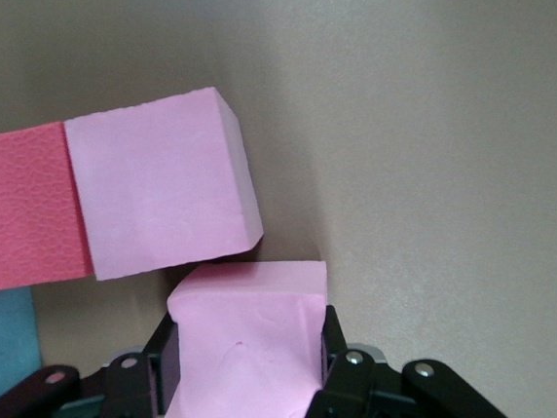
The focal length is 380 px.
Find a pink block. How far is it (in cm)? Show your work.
Pixel: (249, 320)
Edges: (179, 339), (320, 339)
Size in the image = 320 - 179 = 141 px
True size: about 5.1 cm
Depth = focal length * true size / size in the image = 380 * 5.1 / 141 = 13.7 cm
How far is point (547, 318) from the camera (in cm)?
19.1
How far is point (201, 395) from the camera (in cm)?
13.4
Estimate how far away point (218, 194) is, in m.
0.138
